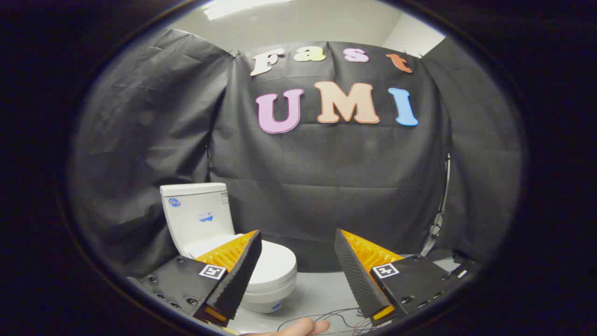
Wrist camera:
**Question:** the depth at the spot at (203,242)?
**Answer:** 53.1 cm

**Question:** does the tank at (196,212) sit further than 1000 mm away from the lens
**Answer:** no

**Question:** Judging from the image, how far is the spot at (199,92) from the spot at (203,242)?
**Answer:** 106.9 cm

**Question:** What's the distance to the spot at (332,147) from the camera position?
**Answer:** 75.7 cm

